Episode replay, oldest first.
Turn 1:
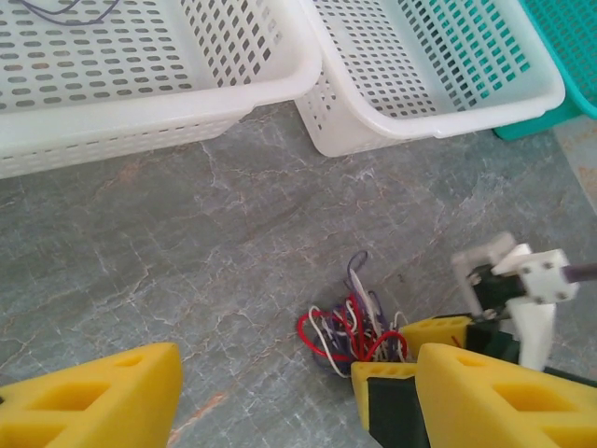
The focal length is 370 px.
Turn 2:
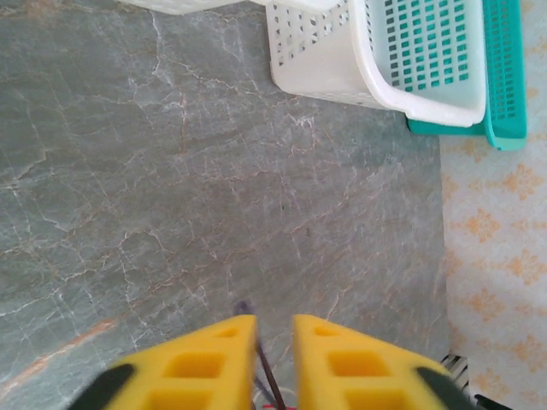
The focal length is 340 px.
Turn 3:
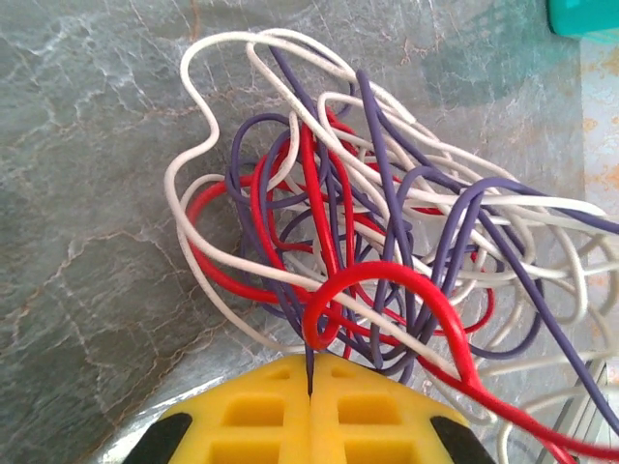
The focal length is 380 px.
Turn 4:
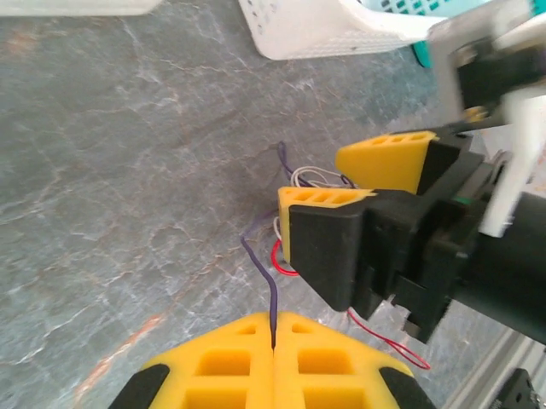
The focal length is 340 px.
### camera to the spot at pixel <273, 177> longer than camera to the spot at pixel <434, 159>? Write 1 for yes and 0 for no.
1

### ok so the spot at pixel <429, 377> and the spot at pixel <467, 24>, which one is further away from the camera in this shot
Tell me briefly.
The spot at pixel <429, 377>, it's more distant.

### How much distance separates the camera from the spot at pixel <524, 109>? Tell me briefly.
Around 104 mm.

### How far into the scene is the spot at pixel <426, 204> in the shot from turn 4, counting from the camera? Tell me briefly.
Roughly 127 mm from the viewpoint.

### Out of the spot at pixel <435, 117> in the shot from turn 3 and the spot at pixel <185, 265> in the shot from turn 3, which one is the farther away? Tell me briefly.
The spot at pixel <435, 117> in the shot from turn 3 is the farther one.

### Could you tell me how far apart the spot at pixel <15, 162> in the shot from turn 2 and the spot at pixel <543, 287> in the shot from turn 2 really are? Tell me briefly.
Somewhere around 691 mm.

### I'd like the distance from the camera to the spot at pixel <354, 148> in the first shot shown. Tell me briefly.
Depth: 305 mm.

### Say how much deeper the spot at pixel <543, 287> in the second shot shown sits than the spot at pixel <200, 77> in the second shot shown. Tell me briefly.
About 304 mm.

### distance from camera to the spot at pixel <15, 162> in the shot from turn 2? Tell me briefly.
It's about 157 mm away.

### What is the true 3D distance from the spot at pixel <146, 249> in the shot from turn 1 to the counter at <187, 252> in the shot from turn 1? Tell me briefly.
About 27 mm apart.

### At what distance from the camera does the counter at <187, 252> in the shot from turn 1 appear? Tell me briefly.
The counter at <187, 252> in the shot from turn 1 sits about 258 mm away.

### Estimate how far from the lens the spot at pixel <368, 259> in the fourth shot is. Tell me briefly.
Close to 139 mm.

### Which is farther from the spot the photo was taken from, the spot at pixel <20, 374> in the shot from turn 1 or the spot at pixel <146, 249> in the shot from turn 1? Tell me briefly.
The farther one is the spot at pixel <146, 249> in the shot from turn 1.

